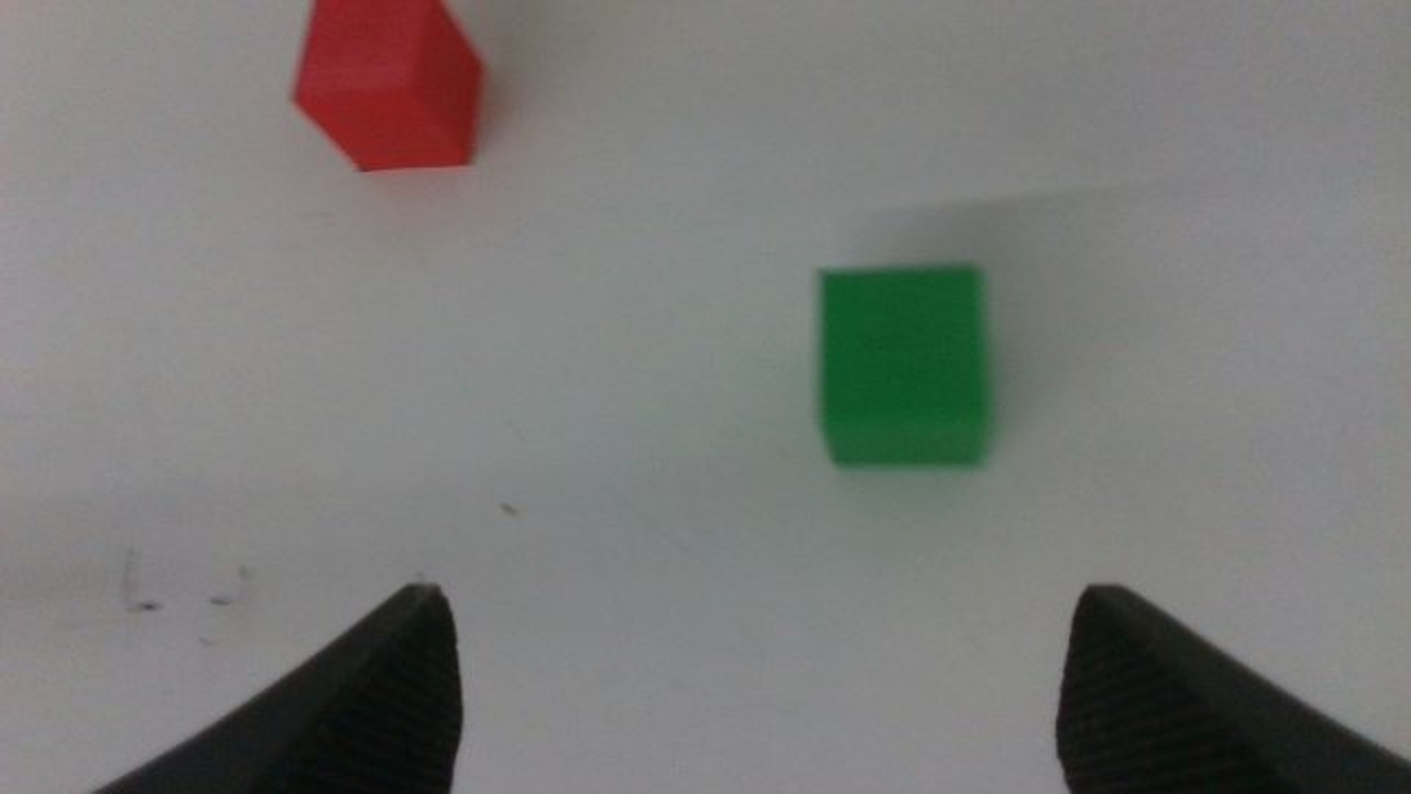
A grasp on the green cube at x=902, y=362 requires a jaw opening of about 4.9cm.
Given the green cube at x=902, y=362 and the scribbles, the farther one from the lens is the scribbles.
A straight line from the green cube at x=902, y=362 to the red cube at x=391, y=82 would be 21.4cm long.
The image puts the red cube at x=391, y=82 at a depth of 36.6cm.
